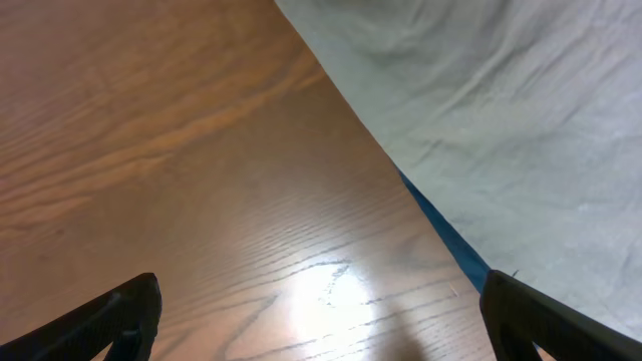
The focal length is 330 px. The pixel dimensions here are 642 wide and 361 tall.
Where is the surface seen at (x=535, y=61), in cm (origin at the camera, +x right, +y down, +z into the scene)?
(19.6, -10.6, 29.1)

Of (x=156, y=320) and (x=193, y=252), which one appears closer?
(x=156, y=320)

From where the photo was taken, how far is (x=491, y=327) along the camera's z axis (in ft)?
0.284

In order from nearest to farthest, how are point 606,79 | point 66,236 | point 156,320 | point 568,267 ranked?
point 156,320, point 606,79, point 568,267, point 66,236

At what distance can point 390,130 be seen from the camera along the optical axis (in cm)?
31.3

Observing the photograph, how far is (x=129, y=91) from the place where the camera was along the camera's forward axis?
32.9cm

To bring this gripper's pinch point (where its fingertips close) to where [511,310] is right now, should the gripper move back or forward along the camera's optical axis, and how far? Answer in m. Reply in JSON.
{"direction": "back", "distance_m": 0.018}

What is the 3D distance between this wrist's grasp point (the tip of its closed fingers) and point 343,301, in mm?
269

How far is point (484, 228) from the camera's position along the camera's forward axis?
0.320 meters

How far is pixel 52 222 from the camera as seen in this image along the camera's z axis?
0.358 metres

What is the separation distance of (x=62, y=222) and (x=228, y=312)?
0.209m

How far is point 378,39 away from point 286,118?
11.2cm

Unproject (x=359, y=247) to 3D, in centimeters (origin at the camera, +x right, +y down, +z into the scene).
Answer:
(4.3, 7.0, 33.5)

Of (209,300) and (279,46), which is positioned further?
(209,300)

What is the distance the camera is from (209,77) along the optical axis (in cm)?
32.1

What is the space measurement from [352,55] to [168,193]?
23.4 centimetres

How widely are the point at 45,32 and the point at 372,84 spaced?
0.332m

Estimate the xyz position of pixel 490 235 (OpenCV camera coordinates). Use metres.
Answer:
(0.170, 0.055, 0.320)

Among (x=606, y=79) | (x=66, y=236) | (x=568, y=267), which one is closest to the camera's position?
(x=606, y=79)

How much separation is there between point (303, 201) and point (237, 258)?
0.096 metres

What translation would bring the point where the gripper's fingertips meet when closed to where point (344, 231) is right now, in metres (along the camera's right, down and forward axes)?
(0.027, 0.018, 0.239)

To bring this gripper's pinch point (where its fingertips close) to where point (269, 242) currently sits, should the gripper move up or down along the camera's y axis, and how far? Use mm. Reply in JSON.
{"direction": "down", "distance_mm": 31}

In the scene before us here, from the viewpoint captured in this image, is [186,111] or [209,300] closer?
[186,111]

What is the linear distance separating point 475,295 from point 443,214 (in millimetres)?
94

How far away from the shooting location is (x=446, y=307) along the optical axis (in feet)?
1.106

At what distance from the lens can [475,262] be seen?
0.328 m

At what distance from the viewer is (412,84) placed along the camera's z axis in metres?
0.302
